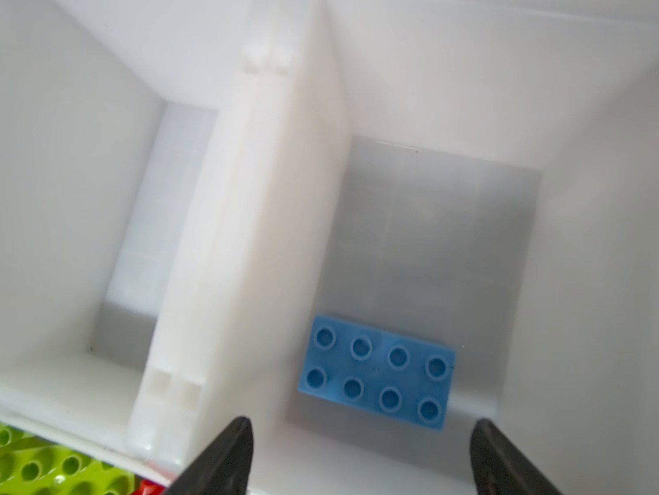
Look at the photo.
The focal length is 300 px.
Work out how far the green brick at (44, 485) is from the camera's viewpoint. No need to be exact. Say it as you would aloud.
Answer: Thirteen centimetres.
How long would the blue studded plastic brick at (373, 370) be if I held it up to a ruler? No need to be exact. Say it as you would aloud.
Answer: Six centimetres.
